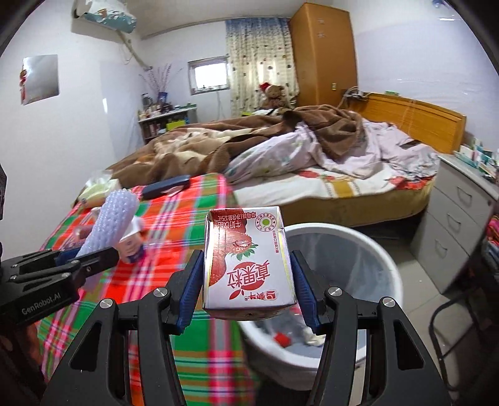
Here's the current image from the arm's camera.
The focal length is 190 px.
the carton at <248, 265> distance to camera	10 cm
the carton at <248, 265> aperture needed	5 cm
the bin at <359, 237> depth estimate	28 cm
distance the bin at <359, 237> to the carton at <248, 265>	26 cm
